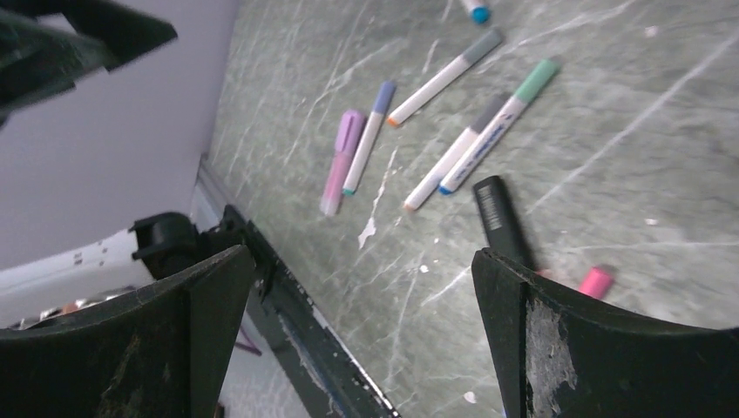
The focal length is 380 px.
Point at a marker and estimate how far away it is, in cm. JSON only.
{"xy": [491, 39], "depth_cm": 28.1}
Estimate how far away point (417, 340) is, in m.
0.335
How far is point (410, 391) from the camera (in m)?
0.340
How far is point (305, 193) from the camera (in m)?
0.484
